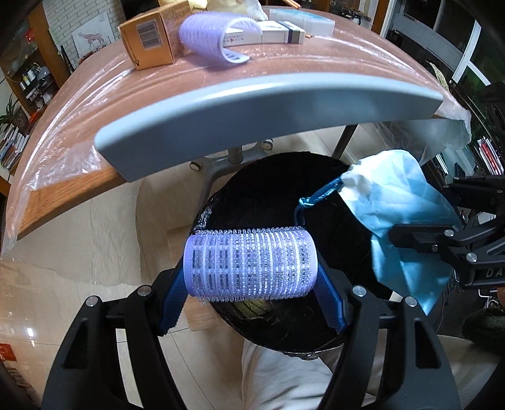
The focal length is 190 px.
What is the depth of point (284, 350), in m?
0.14
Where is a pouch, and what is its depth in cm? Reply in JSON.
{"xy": [401, 205], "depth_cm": 10.5}
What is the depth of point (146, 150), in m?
0.08
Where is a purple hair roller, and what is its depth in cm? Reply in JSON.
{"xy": [249, 258], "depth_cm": 9.2}
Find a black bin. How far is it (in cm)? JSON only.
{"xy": [268, 195], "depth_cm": 23.2}
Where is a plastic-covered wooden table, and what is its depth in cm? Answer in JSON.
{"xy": [316, 63], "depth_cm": 12.3}
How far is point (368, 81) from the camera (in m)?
0.09
